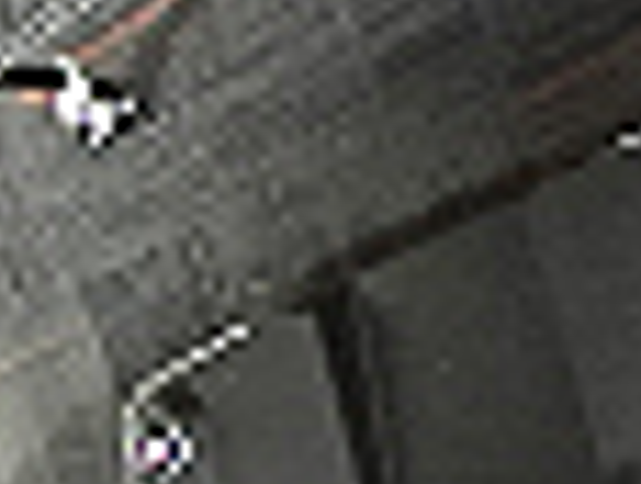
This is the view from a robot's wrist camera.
### Determine whether the surface at (590, 151) is located at a distance greater than 1300mm from the camera.
no

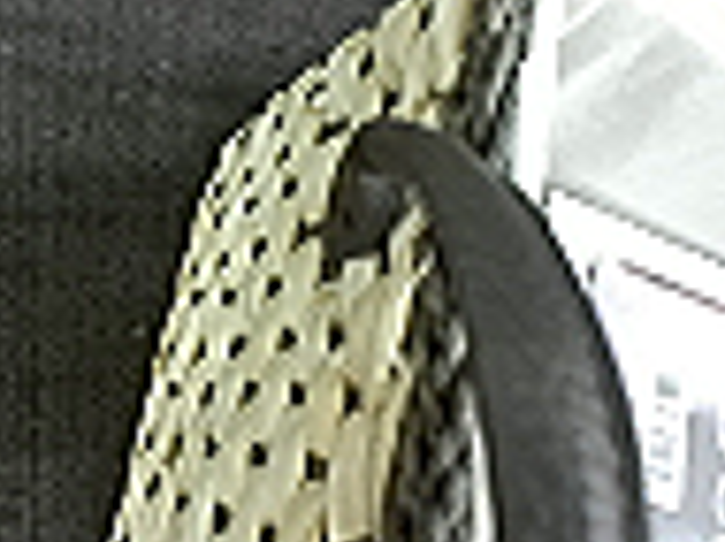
### Determine whether the surface at (133, 125) is located at a distance greater than 420mm from the camera.
no

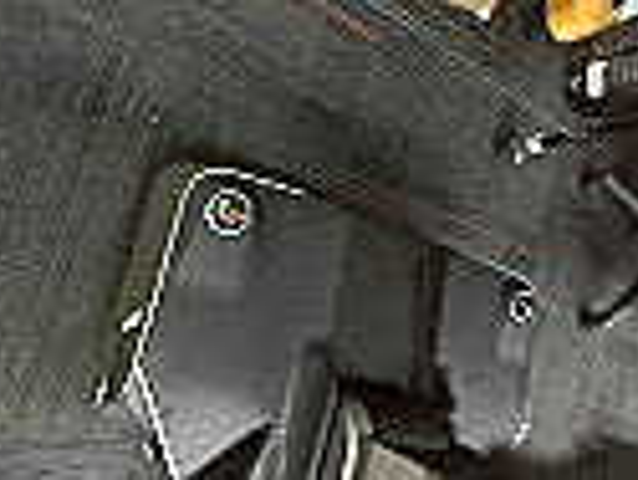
### Determine whether the surface at (426, 145) is located at a distance greater than 500mm from the camera.
yes

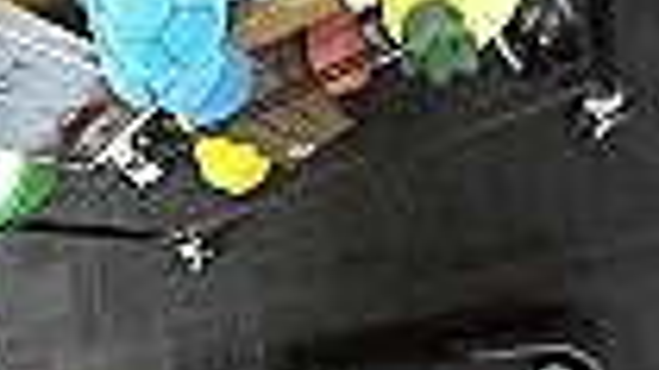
### Determine whether the surface at (505, 203) is located at a distance greater than 2000mm from the camera.
no

